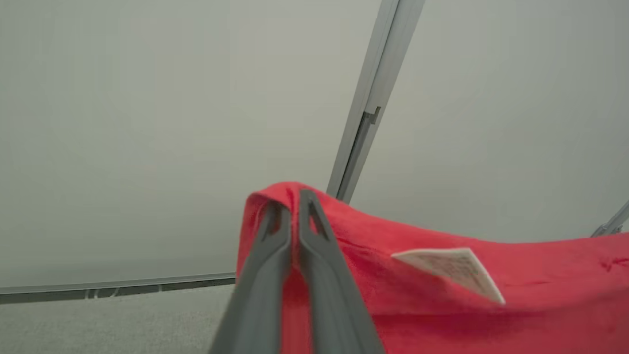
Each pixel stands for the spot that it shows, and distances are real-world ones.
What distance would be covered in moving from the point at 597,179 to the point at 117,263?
1.161 m

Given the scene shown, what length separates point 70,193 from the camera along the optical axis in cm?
42.2

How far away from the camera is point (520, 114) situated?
0.562 metres

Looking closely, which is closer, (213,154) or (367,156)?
(213,154)

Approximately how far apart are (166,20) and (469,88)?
0.490 metres

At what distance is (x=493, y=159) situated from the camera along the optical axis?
0.612 m

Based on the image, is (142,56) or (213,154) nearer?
(142,56)

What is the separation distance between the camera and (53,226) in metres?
0.443

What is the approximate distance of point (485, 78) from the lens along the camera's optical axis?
1.644 feet

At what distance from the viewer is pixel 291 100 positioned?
43.6 centimetres

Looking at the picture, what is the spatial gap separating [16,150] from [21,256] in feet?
0.730

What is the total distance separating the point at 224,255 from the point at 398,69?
0.479m

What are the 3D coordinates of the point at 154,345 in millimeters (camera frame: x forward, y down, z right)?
(245, 156, -148)

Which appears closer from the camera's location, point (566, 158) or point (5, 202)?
point (5, 202)

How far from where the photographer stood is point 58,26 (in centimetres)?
31.1

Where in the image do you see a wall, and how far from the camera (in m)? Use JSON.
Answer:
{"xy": [109, 125], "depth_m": 0.386}

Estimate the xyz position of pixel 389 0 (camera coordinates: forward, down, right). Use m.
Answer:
(0.396, -0.249, 0.106)

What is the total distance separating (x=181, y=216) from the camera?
496 mm
